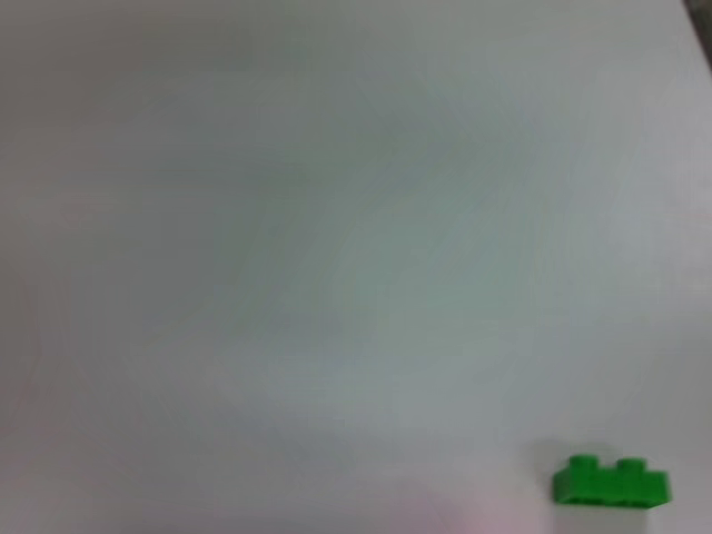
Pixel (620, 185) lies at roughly 10.4 inches from the camera.
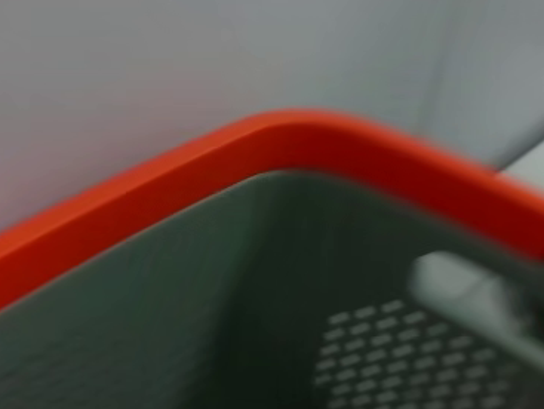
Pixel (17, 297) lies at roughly 11.0 inches from the camera.
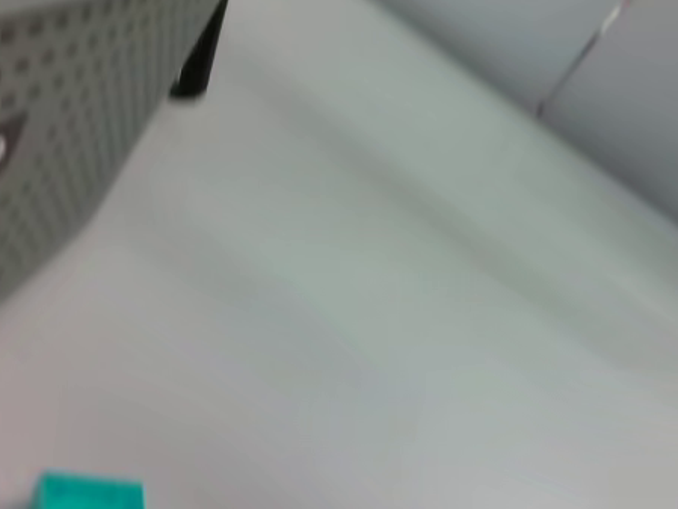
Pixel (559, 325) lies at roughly 21.9 inches from the camera.
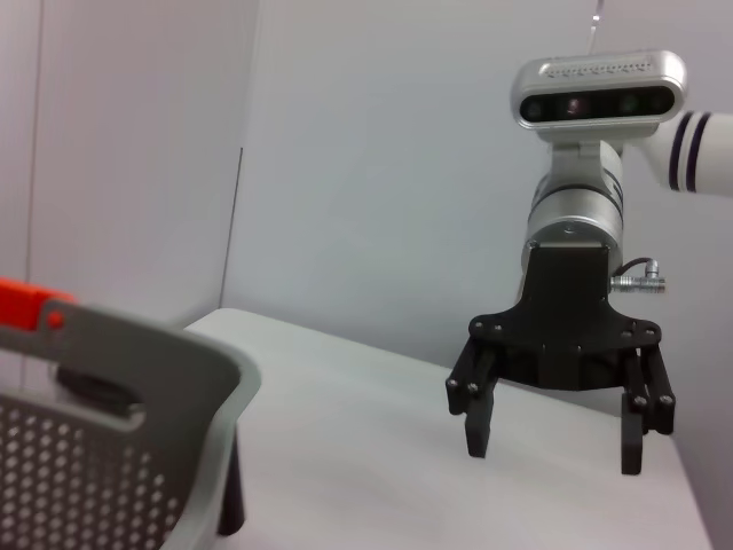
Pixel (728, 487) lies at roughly 33.8 inches from the camera.
